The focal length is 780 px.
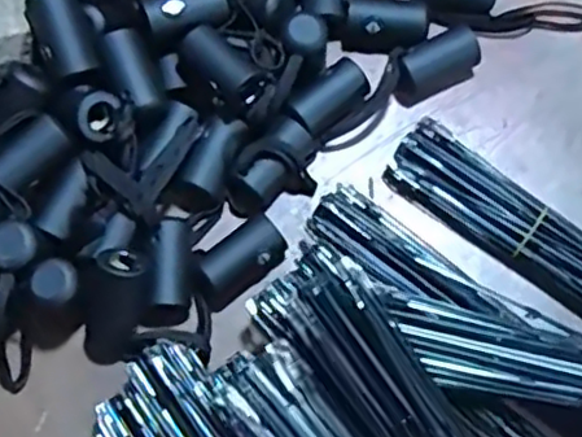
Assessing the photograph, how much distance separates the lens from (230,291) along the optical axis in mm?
532

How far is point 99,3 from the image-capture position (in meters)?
0.54

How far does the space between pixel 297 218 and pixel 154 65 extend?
0.15 metres

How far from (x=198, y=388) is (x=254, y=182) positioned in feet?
0.47

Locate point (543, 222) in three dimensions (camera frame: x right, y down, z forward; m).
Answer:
(0.171, 0.003, 0.521)

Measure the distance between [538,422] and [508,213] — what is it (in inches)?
5.43

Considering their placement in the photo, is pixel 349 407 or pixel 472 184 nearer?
pixel 349 407

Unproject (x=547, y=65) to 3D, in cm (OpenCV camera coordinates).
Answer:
(19.6, -11.7, 58.4)

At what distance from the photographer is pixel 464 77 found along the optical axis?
58.2 cm

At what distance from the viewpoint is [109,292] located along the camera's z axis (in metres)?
0.53

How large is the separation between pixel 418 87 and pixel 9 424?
14.47 inches

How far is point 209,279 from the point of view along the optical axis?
0.52 m

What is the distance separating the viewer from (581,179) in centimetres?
55.8

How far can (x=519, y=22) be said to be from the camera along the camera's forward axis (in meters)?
0.59

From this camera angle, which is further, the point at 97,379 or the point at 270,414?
the point at 97,379

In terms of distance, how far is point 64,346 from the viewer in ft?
1.78

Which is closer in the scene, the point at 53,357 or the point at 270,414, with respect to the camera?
the point at 270,414

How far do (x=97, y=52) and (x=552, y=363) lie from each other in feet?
1.19

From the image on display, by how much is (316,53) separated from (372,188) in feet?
0.34

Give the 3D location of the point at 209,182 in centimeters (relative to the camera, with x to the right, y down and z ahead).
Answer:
(-5.7, -2.6, 54.7)

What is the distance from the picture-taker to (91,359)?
537mm
